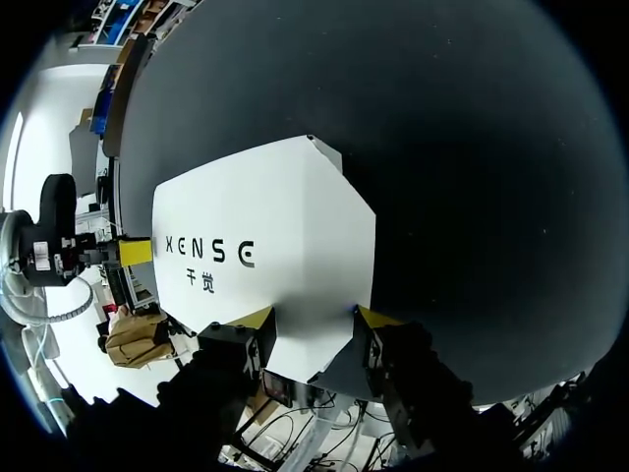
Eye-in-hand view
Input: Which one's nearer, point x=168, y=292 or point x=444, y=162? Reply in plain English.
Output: The nearer one is point x=444, y=162.
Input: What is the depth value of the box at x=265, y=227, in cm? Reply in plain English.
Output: It's about 11.0 cm away.
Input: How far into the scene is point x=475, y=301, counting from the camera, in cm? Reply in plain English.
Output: 10.1 cm, roughly.
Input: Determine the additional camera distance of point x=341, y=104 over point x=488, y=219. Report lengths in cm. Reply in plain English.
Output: About 2.8 cm further away.
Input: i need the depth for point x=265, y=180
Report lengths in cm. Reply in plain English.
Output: Close to 10.7 cm.
